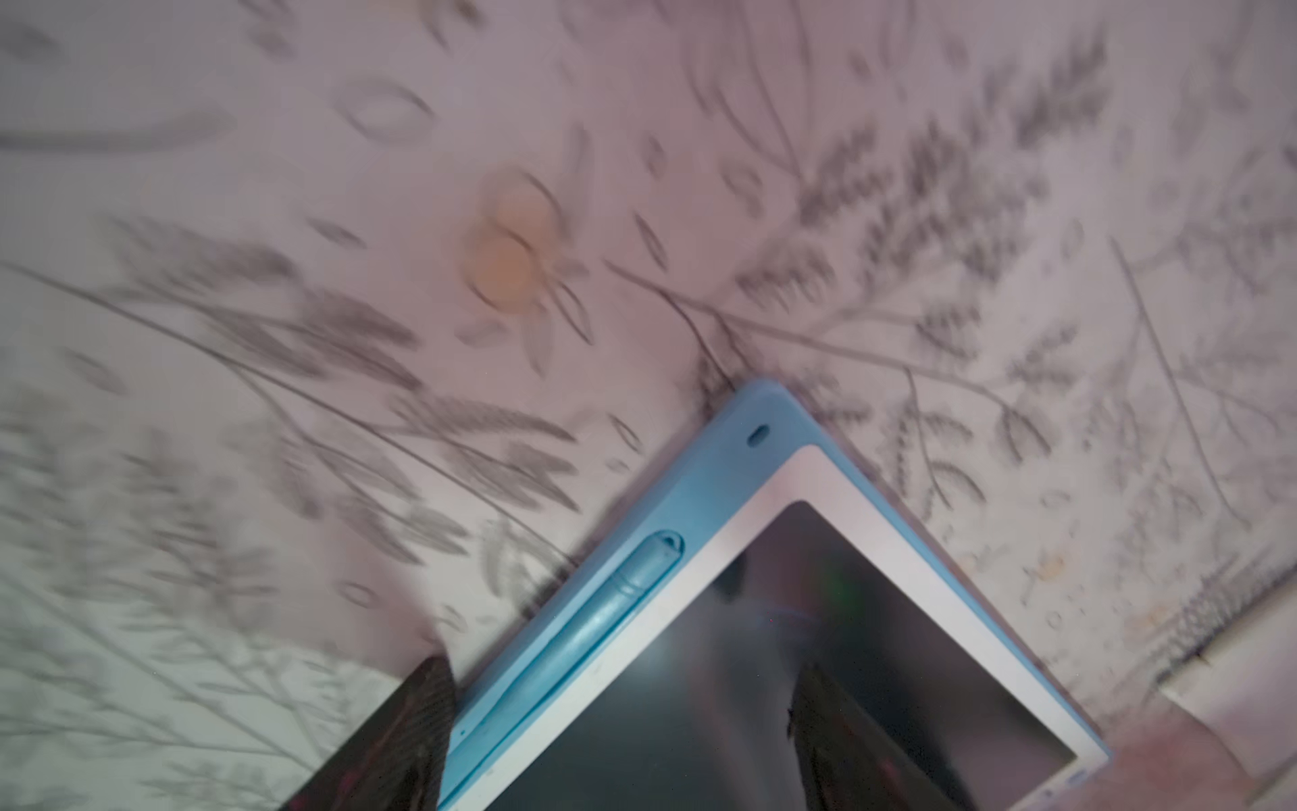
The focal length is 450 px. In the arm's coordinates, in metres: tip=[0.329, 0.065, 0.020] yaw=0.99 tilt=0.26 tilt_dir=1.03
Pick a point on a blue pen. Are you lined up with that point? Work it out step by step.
Blue pen: pixel (617, 597)
Spot straight below the gripper: (630, 658)
Offset right in the image: about -0.002 m
Offset up in the image: about 0.016 m
Image right, in the arm's axes = (cos(yaw), sin(yaw)) = (cos(0.99), sin(0.99)) = (0.549, 0.836)
Image up, in the arm's axes = (-sin(yaw), cos(yaw)) = (-0.836, 0.549)
Move = offset right * image right + offset up * image up = -0.002 * (0.549, 0.836) + 0.016 * (-0.836, 0.549) = (-0.014, 0.007) m
Goal = tip + move = (0.329, 0.065) + (-0.014, 0.007) = (0.315, 0.072) m
Distance to move = sqrt((-0.014)^2 + 0.007^2) = 0.016 m
Lined up (within 0.02 m)? 0.016 < 0.02, so yes
